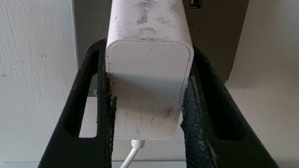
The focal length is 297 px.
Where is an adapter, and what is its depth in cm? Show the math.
Location: (148, 54)
Endpoints: (105, 58), (193, 58)
Size in pixels = 193 - 105 = 88 px
Real size ~ 3.0 cm
Depth = focal length * real size / size in pixels = 297 * 3.0 / 88 = 10.1 cm
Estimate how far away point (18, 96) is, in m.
0.188
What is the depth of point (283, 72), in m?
0.181
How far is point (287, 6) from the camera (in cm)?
16.0
